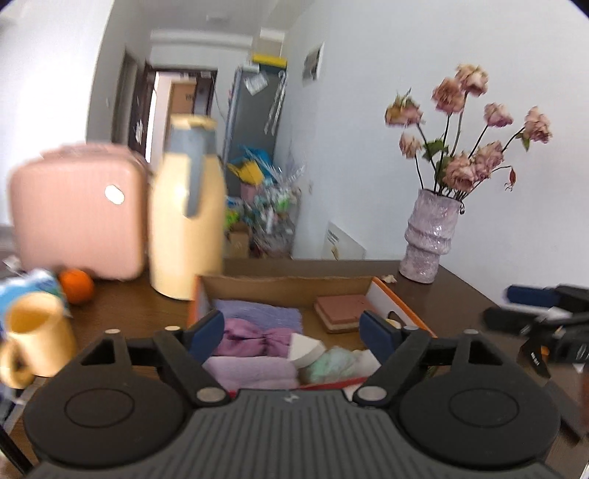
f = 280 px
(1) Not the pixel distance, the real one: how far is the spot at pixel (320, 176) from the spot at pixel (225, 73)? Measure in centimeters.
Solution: about 337 cm
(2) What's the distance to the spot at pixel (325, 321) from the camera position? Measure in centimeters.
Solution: about 45 cm
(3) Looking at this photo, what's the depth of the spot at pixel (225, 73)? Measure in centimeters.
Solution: about 383 cm
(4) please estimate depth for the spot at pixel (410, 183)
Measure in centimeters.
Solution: about 105 cm
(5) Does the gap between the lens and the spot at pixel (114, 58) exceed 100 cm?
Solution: yes
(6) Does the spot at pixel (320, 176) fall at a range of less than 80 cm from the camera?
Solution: no
